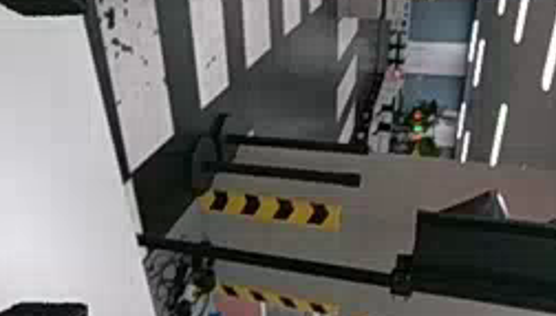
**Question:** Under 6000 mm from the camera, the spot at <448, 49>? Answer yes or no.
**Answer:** no

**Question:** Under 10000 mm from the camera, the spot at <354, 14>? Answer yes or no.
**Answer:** yes

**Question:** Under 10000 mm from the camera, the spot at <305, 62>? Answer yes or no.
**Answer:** yes

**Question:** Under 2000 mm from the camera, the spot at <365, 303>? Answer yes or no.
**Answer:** no

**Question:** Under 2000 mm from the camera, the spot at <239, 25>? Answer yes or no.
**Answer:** no

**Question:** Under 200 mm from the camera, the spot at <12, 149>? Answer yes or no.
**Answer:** no

